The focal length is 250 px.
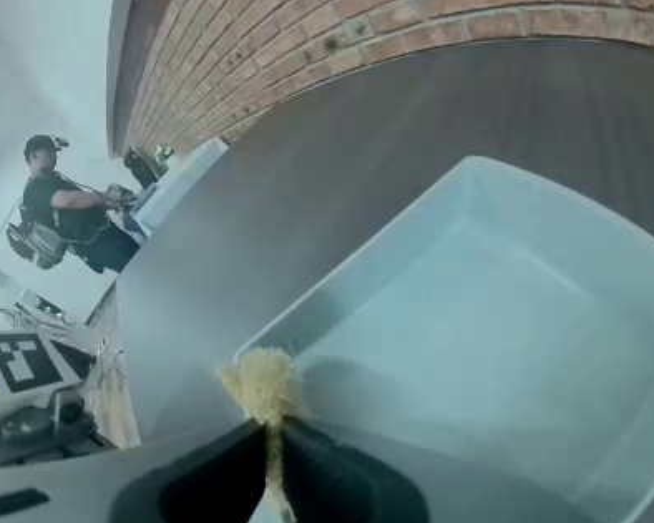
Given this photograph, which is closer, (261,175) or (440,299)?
(440,299)

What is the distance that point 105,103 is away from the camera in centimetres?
116.6

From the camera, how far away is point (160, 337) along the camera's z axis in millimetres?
258

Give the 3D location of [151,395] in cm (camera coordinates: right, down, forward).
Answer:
(-18.5, 14.3, 20.1)

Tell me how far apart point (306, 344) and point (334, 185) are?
0.184 metres

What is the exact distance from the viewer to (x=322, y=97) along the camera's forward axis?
562 mm

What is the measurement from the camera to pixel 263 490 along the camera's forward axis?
8.3cm

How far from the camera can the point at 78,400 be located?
110 mm

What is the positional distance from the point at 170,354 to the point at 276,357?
19.7 cm

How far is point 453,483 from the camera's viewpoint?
0.083 metres

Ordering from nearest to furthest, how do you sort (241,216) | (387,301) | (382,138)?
(387,301) → (382,138) → (241,216)

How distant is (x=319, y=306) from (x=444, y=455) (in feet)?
0.338

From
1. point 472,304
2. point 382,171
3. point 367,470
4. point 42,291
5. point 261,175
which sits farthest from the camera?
point 42,291

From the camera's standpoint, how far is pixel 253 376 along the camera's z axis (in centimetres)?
10.7

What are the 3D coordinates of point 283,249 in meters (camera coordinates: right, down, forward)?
(-0.043, -0.012, 0.248)

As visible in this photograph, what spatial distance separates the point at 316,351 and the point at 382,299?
0.178 feet

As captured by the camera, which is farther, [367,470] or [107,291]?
[107,291]

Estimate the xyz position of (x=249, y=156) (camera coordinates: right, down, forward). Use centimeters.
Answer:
(-16.5, -24.0, 53.4)

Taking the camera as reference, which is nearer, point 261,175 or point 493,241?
point 493,241

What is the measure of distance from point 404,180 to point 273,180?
214 mm

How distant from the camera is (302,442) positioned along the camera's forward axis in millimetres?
80

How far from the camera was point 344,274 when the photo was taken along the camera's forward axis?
0.484ft

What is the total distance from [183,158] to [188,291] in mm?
1499
